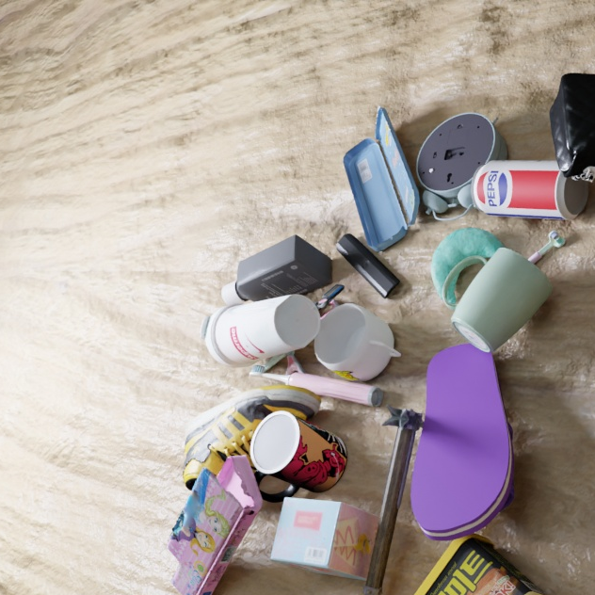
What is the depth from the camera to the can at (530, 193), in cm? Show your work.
Edges: (472, 189), (588, 189)
Actual size across the line of sight: about 14.5 cm
Apparent size = 588 - 472 = 116 px
Focal length: about 860 px
Depth = focal length * actual size / apparent size = 860 * 14.5 / 116 = 107.5 cm
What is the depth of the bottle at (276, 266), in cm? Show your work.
Edges: (221, 290), (332, 273)
Actual size across the line of sight: about 16.8 cm
Apparent size = sqrt((332 - 221)^2 + (290 - 273)^2) = 112 px
Depth = focal length * actual size / apparent size = 860 * 16.8 / 112 = 129.0 cm
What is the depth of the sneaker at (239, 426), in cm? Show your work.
Edges: (183, 477), (319, 397)
Actual size across the line of sight: about 21.7 cm
Apparent size = sqrt((319 - 183)^2 + (477 - 397)^2) = 158 px
Depth = focal length * actual size / apparent size = 860 * 21.7 / 158 = 118.1 cm
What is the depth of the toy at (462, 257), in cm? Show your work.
Edges: (489, 232), (438, 295)
Actual size across the line of sight: about 10.5 cm
Apparent size = sqrt((489 - 438)^2 + (295 - 232)^2) = 81 px
Depth = focal length * actual size / apparent size = 860 * 10.5 / 81 = 111.5 cm
